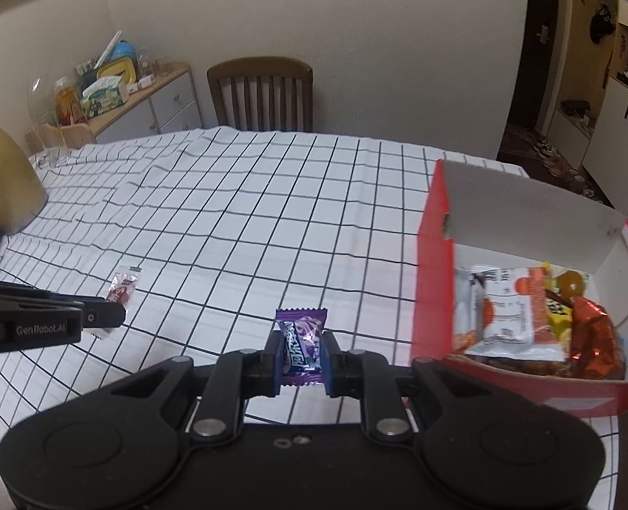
dist the purple candy near 302,340 to pixel 382,126:
1168 mm.
pixel 548,393 vs pixel 143,172 nearer:
Pixel 548,393.
estimated depth of the purple candy near 302,340:
135 mm.
Distance (pixel 46,227, pixel 143,172):
220 mm.
range pixel 548,393 to pixel 135,225:
498 mm.
closest to lens, pixel 352,2 or pixel 382,126:
Pixel 352,2.
Distance (pixel 352,2, pixel 493,397):
1150 mm.
